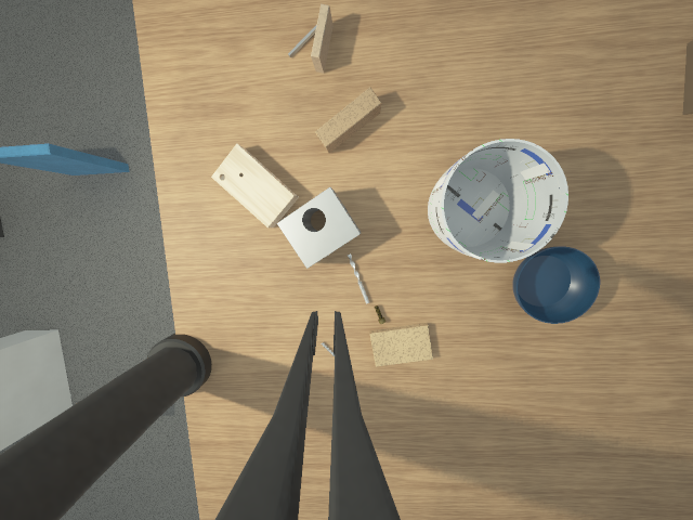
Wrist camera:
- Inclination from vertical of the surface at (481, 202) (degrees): 90°
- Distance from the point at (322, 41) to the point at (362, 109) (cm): 8.6 centimeters
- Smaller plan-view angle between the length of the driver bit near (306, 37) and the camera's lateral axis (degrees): 40°
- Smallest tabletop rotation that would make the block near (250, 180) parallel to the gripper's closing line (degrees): 42°
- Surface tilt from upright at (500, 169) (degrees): 8°
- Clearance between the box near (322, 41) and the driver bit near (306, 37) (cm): 0.6 centimeters
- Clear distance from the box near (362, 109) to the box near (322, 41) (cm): 5.9 centimeters
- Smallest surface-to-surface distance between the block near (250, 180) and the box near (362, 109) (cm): 6.9 centimeters
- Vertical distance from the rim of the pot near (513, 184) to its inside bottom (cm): 8.5 centimeters
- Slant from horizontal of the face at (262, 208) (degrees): 0°
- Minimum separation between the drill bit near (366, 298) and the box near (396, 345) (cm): 4.0 centimeters
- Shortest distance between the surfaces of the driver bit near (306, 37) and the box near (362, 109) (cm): 9.8 centimeters
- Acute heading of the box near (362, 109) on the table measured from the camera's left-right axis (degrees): 36°
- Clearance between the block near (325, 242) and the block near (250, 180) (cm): 1.2 centimeters
